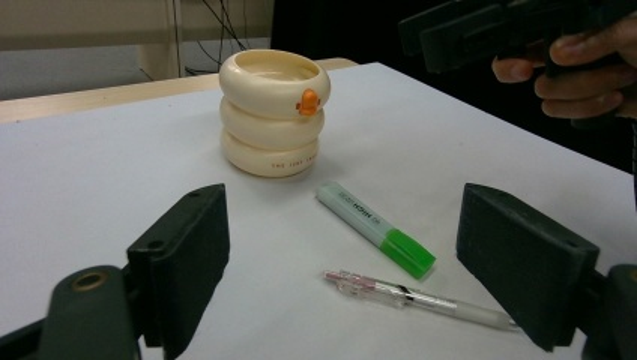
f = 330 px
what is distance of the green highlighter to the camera 262 millimetres
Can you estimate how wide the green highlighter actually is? 22 millimetres
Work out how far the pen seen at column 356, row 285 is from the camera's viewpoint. 241 millimetres
